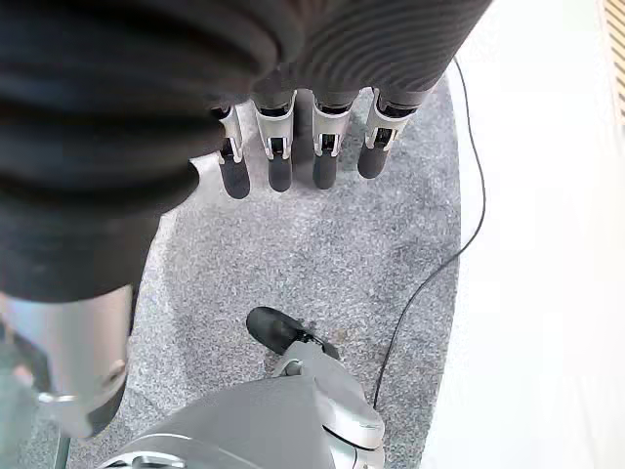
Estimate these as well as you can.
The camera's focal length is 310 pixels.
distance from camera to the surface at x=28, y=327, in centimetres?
It's about 4.7 cm away.

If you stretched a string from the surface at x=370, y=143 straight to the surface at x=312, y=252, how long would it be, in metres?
0.418 m

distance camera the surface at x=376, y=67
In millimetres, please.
Its depth is about 98 mm.

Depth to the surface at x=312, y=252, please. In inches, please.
Looks like 23.4 in.

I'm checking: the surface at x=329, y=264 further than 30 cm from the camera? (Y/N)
Y

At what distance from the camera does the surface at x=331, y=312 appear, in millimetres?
580 mm, roughly.

